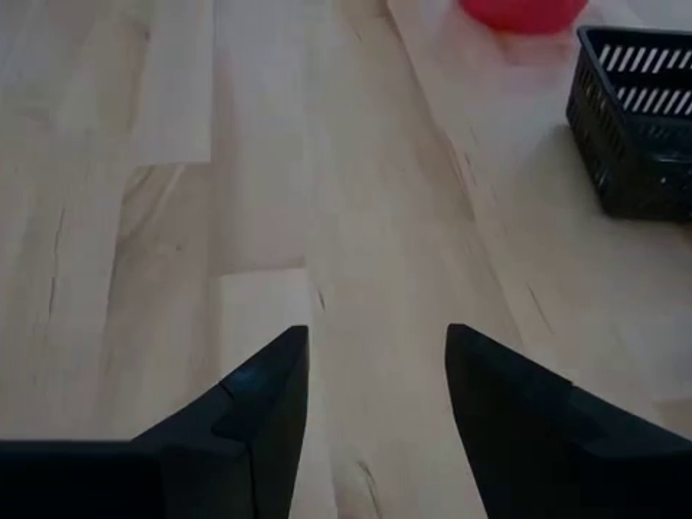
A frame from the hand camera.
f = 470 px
- Is the gripper more to the left than the black basket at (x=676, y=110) is?
- yes
- Is the black basket still farther away than 50 centimetres along the line the tool tip is pointing?
- no
